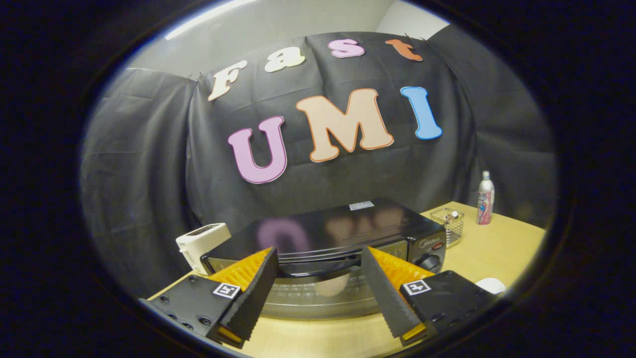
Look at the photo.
Query: Could you estimate how far the small white appliance at (201, 242) is from the camera?
[1] 21.1 cm
[2] 36.6 cm
Result: 2
Query: How much distance separates the camera from the spot at pixel (252, 281)?
[1] 37.9 cm
[2] 8.0 cm
[3] 17.4 cm
Result: 2
Query: I want the one farther from the camera, the control knobs at (431, 259) or the black toaster oven at (343, 226).
[1] the black toaster oven
[2] the control knobs
Result: 1
Query: Would you say the spot at pixel (246, 209) or the spot at pixel (270, 276) is farther from the camera?
[1] the spot at pixel (246, 209)
[2] the spot at pixel (270, 276)
Result: 1
Query: Camera-to-spot at pixel (385, 121) range?
[1] 59.6 cm
[2] 124.9 cm
Result: 1
Query: Could you estimate how far the spot at pixel (217, 281) is from the camera?
[1] 4.0 cm
[2] 7.1 cm
Result: 2
Query: Checking: how far is the spot at pixel (256, 289) from my camera right now?
[1] 1.9 cm
[2] 0.9 cm
[3] 3.7 cm
[4] 7.4 cm
Result: 4
Query: So how far is the control knobs at (431, 259) from the black toaster oven at (343, 226)?
[1] 20.5 cm
[2] 6.8 cm
[3] 14.2 cm
[4] 9.9 cm
Result: 3
